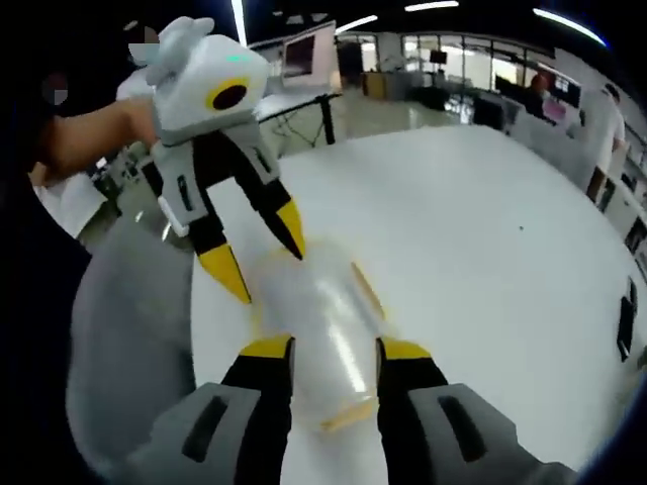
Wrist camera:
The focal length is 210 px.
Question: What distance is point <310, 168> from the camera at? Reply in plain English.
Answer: Estimated at 50 cm.

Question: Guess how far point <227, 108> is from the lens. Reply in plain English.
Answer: Roughly 10 cm from the viewpoint.

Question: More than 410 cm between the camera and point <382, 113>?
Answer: No

